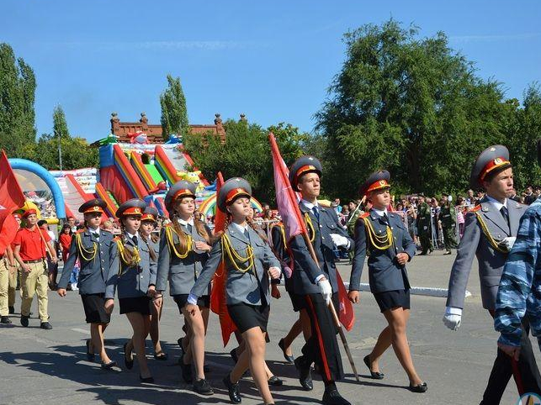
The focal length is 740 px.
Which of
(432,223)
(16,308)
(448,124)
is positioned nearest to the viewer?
(16,308)

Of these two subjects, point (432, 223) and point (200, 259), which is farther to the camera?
point (432, 223)

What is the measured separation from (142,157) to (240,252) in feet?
122

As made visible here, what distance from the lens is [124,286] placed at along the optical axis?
8154mm

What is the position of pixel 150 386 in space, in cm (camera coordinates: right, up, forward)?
(-122, -188, 750)

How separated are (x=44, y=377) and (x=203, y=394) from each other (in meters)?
2.15

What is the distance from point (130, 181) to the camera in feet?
135

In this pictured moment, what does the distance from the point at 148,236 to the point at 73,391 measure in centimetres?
212

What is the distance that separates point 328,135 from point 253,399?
3535 centimetres

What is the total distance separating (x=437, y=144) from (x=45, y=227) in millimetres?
25167

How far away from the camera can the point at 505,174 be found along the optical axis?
5372mm

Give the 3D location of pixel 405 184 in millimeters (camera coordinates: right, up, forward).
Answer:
(7687, 1027, 41926)

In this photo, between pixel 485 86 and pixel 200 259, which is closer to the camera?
pixel 200 259

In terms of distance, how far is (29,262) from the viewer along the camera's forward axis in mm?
12843

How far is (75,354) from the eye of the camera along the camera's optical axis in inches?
382

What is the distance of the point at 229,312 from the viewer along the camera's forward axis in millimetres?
6256

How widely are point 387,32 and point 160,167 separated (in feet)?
48.4

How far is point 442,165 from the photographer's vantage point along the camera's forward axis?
40.2 meters

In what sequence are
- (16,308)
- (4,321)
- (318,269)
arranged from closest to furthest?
(318,269)
(4,321)
(16,308)

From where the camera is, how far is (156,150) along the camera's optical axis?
4275cm

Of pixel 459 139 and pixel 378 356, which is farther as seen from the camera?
pixel 459 139

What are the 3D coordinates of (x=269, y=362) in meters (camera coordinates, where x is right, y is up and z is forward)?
(-0.01, -1.80, 8.32)

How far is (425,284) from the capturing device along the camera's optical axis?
47.2 feet
